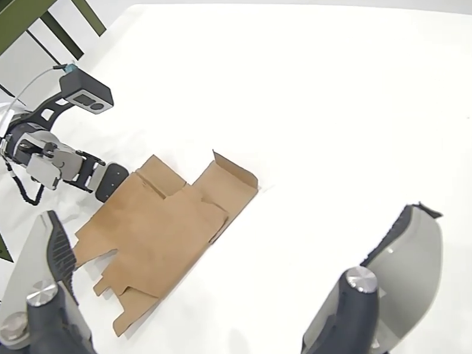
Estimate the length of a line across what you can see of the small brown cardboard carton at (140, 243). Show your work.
Real span ≈ 22.3 cm
Opposite edges: (95, 293), (220, 155)
Span in pixels = √((220 - 95)² + (293 - 155)²) = 186 px
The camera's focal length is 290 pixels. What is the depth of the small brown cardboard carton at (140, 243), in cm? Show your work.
Depth = focal length · real span / span in pixels = 290 · 22.3 / 186 = 34.8 cm
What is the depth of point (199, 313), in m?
0.29
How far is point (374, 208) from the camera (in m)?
0.26
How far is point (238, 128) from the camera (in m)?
0.38
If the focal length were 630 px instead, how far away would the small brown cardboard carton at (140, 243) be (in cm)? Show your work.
Depth = focal length · real span / span in pixels = 630 · 22.3 / 186 = 75.5 cm
